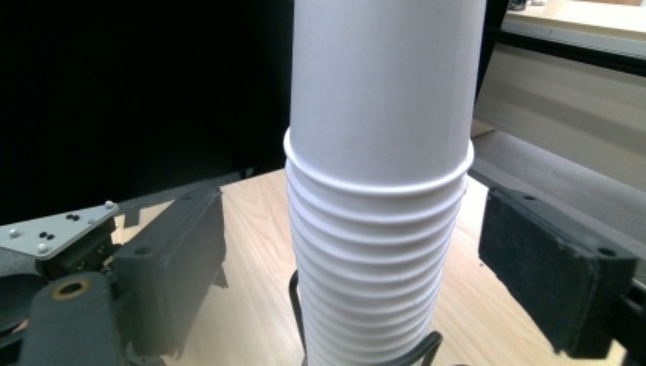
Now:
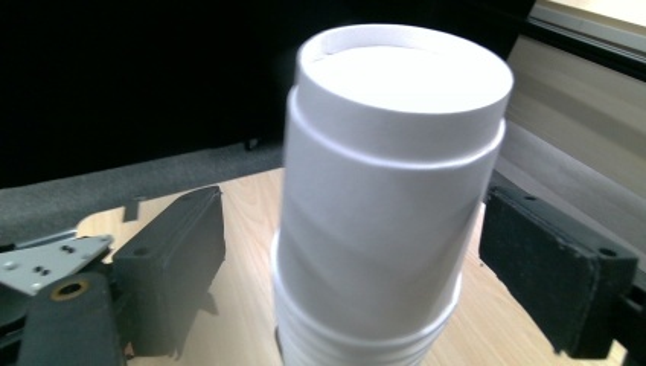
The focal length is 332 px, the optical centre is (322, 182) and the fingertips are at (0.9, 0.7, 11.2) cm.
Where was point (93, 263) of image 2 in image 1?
[98, 230]
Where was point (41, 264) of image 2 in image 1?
[46, 231]
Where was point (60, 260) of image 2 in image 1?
[65, 226]
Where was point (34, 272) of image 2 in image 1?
[39, 237]
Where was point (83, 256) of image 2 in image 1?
[88, 222]
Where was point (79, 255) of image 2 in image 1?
[85, 221]
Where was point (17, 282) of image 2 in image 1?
[21, 247]
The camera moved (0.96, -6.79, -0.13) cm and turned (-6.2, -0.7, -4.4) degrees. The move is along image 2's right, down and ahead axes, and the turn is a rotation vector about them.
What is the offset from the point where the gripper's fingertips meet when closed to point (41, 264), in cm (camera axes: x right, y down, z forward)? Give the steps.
Same point in image 1: (46, 231)
Lens distortion: small
With the camera's turn undone = (46, 231) rotated by (6.2, 0.7, 4.4) degrees = (53, 174)
Disparity in y = 174 - 264 = -90 px
Pixels from centre = 174 - 182 = -8 px
Depth = (focal length * move down - pixels from centre * move ahead) / disparity = (332 * (-6.79) - (-8) * (-0.13)) / (-90) = (-2254.28 - 1.04) / (-90) = -2255.32 / (-90) = 25.1 cm
Right of the camera = (x - centre x) * depth / focal length = (41 - 322) * 25.1 / 332 = -21.2 cm
Down from the camera = (y - centre y) * depth / focal length = (264 - 182) * 25.1 / 332 = 6.2 cm
Offset = (right, down, depth) - fingertips = (-21.2, 6.2, 25.1) - (0.9, 0.7, 11.2) = (-22.1, 5.5, 13.9) cm
Between the fingers? no
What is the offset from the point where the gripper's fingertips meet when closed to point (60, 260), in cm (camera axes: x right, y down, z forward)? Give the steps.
Same point in image 1: (65, 226)
Lens distortion: small
With the camera's turn undone = (65, 226) rotated by (6.2, 0.7, 4.4) degrees = (72, 170)
Disparity in y = 170 - 260 = -90 px
Pixels from centre = 170 - 182 = -12 px
Depth = (focal length * move down - pixels from centre * move ahead) / disparity = (332 * (-6.79) - (-12) * (-0.13)) / (-90) = (-2254.28 - 1.56) / (-90) = -2255.84 / (-90) = 25.1 cm
Right of the camera: about -20.1 cm
Down from the camera: about 5.9 cm
Offset = (right, down, depth) - fingertips = (-20.1, 5.9, 25.1) - (0.9, 0.7, 11.2) = (-21.0, 5.2, 13.9) cm
Between the fingers? no
